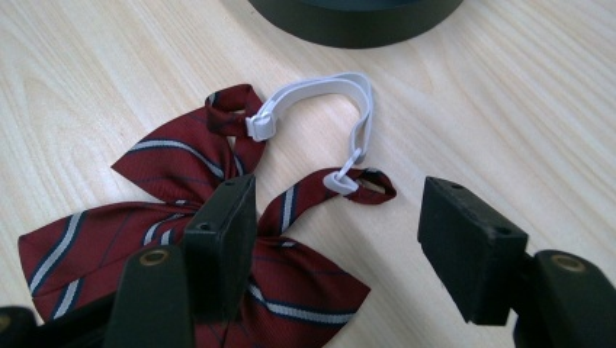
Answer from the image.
Please compare point (461, 42) and point (432, 324) and say which is nearer to the camera. Reply in plain English.
In the depth comparison of point (461, 42) and point (432, 324), the closer one is point (432, 324).
Checking: how far is point (427, 55) from my camera right now? No need to be exact. Reply in plain English.
The z-distance from the camera to point (427, 55) is 17 cm.
What distance separates point (164, 309) from the camera? No need to be exact. Reply in plain English.
Looking through the camera, point (164, 309) is about 5 cm away.
